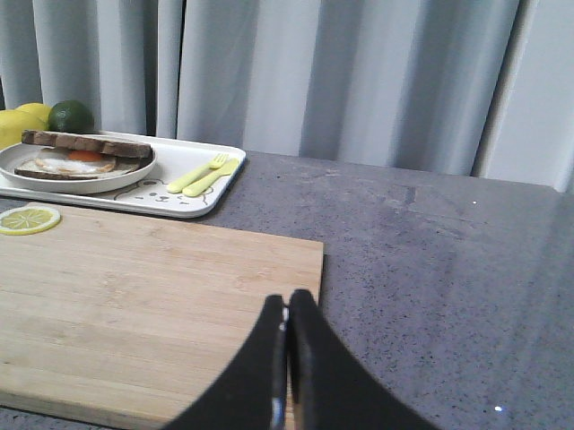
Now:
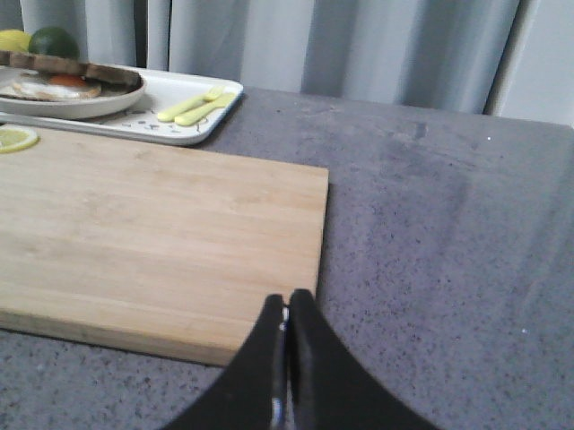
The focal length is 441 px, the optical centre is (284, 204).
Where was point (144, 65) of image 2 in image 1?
[154, 132]
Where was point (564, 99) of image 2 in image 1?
[545, 163]
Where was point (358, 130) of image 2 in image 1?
[352, 196]
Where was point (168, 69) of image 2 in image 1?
[176, 135]
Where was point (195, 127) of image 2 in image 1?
[202, 198]
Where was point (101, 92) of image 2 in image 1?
[116, 166]
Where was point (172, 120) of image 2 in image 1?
[181, 191]
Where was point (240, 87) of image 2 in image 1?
[243, 153]
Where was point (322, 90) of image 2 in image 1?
[319, 153]
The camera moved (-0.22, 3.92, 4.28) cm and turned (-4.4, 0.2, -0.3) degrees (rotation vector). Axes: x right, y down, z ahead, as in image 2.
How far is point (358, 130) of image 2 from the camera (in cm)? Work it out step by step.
Same point in image 1: (352, 196)
Lens distortion: small
With the camera's turn undone = (352, 196) rotated by (4.4, -0.2, 0.3) degrees = (351, 162)
Disparity in y = 162 − 130 = 32 px
Pixels from centre = 162 − 204 = -42 px
Depth = (focal length × move down − pixels from centre × move ahead) ÷ disparity = (441 × 3.92 − (-42) × 4.28) ÷ 32 = (1728.72 − (-179.76)) ÷ 32 = 1908.48 ÷ 32 = 59.6 cm
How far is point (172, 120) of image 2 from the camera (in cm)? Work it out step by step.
Same point in image 1: (181, 191)
Lens distortion: small
With the camera's turn undone = (181, 191) rotated by (4.4, -0.2, 0.3) degrees = (179, 156)
Disparity in y = 156 − 120 = 36 px
Pixels from centre = 156 − 204 = -48 px
Depth = (focal length × move down − pixels from centre × move ahead) ÷ disparity = (441 × 3.92 − (-48) × 4.28) ÷ 36 = (1728.72 − (-205.44)) ÷ 36 = 1934.16 ÷ 36 = 53.7 cm
